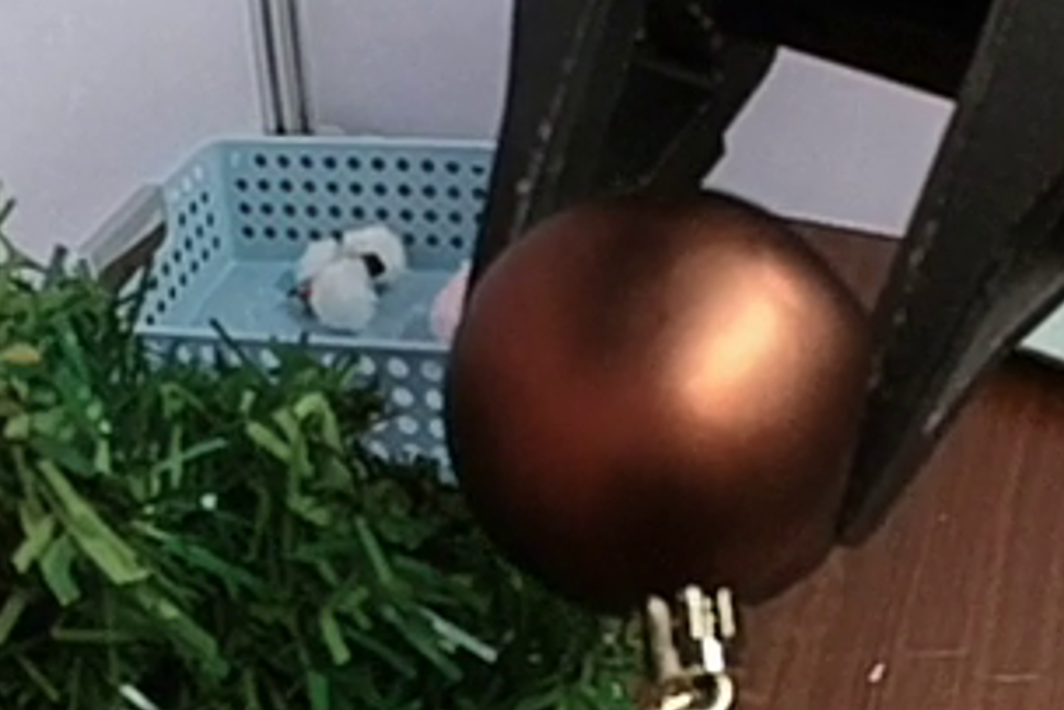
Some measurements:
Prompt: For a two-finger grasp, how wide is the bauble?
Response: around 43 millimeters

